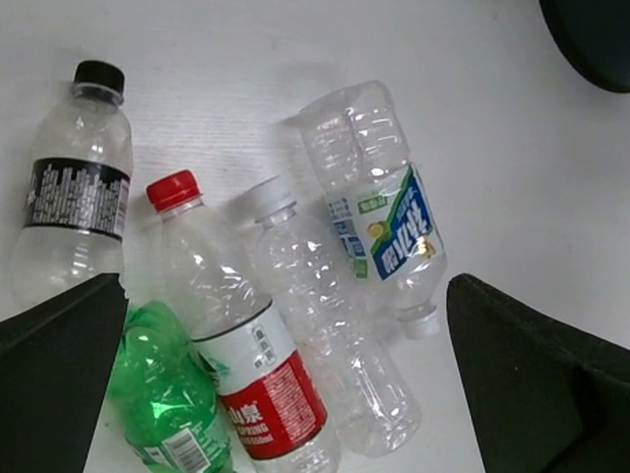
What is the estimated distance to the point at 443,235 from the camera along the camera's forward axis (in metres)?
0.48

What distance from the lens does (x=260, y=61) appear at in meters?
0.41

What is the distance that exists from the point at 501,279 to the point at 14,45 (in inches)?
17.39

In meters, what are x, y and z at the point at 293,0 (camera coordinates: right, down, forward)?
(-0.017, -0.190, 0.427)

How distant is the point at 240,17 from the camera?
40.5 cm

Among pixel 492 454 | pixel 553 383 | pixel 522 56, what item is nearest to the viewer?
pixel 553 383

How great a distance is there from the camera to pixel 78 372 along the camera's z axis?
121 mm

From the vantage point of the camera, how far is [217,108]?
1.289 ft

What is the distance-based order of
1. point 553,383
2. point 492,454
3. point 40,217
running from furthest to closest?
point 40,217
point 492,454
point 553,383

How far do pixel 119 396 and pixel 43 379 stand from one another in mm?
216

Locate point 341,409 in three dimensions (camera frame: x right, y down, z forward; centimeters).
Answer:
(1.9, 12.7, 39.6)

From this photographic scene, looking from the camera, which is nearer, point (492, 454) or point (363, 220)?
point (492, 454)

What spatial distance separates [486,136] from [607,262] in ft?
0.69

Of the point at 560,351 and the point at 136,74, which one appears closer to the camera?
the point at 560,351

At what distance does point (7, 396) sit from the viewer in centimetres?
9.2

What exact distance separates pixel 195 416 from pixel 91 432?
19.7 centimetres

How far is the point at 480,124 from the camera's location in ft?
1.68

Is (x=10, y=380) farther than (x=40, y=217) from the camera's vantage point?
No

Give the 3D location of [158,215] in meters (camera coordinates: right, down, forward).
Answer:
(-0.109, -0.014, 0.369)

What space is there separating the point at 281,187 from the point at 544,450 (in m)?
0.29

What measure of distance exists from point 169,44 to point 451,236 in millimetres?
287

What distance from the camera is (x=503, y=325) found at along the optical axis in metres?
0.11

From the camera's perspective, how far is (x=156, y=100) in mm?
373
